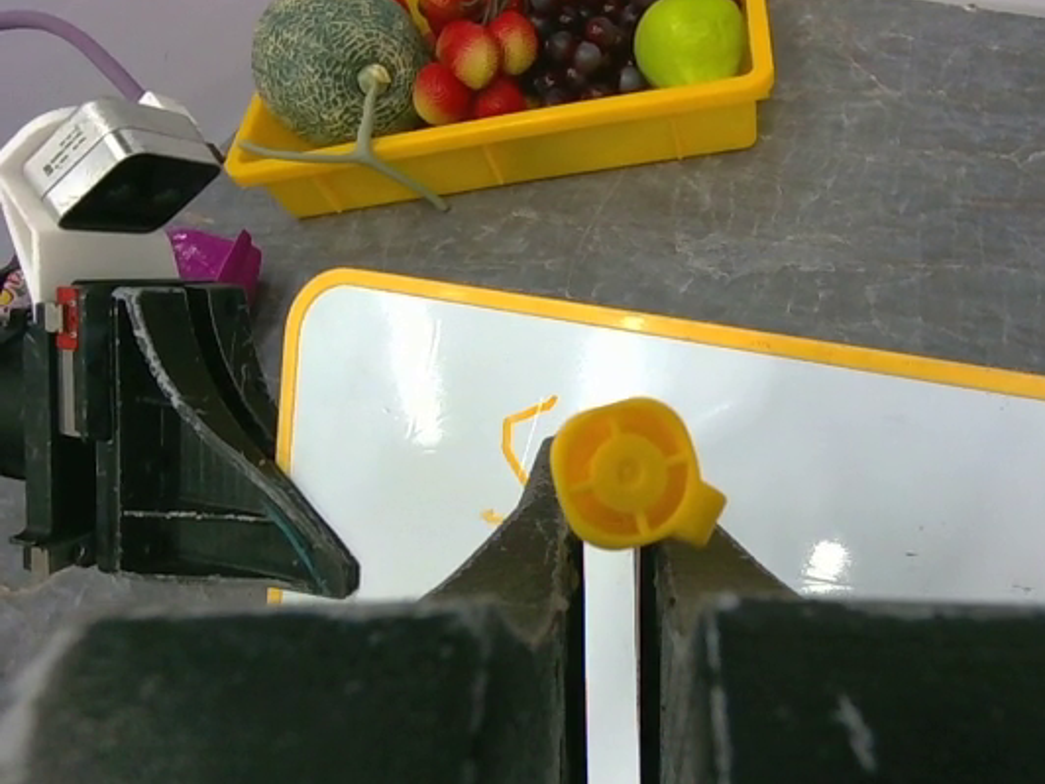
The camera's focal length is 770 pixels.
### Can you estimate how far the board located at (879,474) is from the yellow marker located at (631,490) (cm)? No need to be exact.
Best guess: 13 cm.

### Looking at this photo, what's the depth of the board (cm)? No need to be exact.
Close to 20 cm.

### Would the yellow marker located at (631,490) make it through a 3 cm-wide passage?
yes

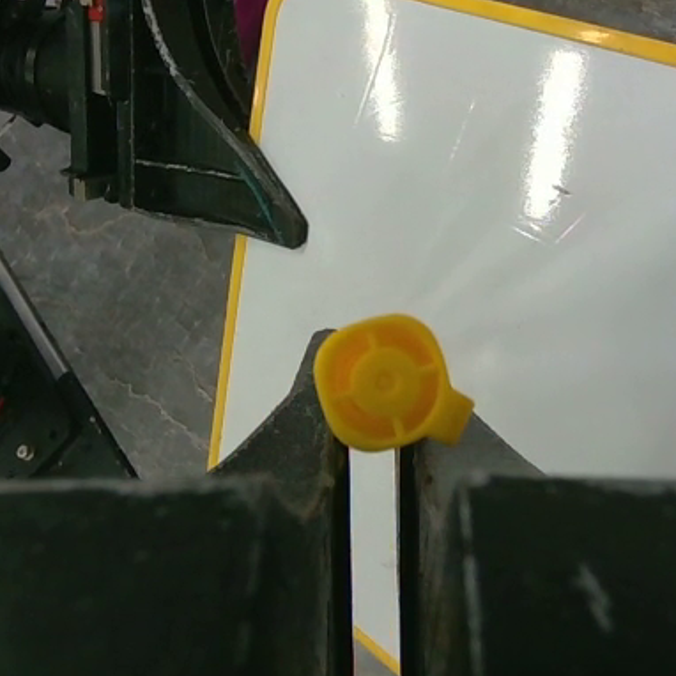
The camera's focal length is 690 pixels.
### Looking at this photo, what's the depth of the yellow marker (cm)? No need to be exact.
Close to 9 cm.

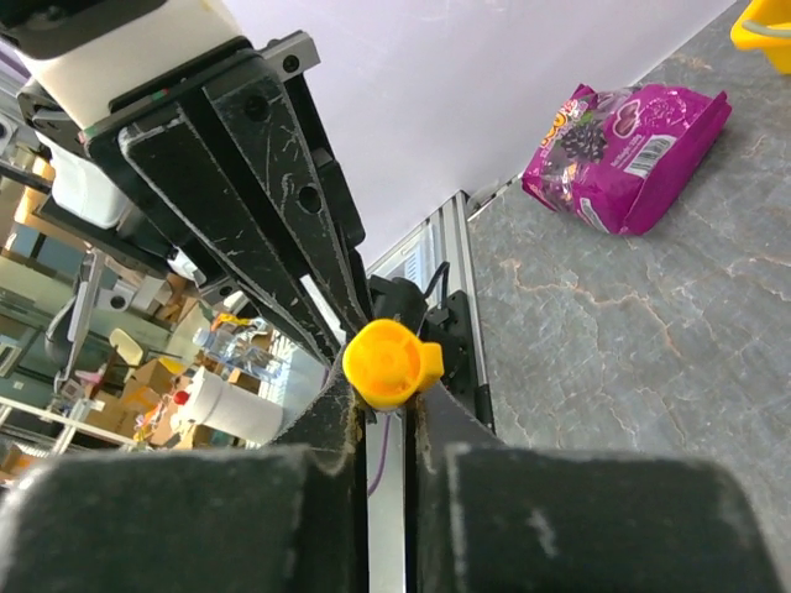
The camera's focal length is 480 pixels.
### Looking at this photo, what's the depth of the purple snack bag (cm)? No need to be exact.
Close to 44 cm.

